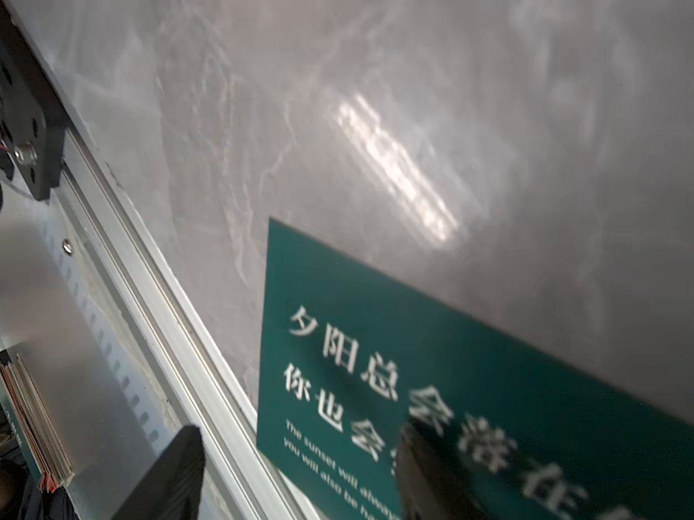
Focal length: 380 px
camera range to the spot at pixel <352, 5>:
2.9 in
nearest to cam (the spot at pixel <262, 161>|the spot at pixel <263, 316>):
The spot at pixel <262, 161>
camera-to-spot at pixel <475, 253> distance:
3.0 in
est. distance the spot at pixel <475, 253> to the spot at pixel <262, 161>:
2.3 in
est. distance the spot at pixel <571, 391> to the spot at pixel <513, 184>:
1.5 in
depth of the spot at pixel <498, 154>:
2.7 in
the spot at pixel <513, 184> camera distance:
2.7 in
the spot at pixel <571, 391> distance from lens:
3.0 in
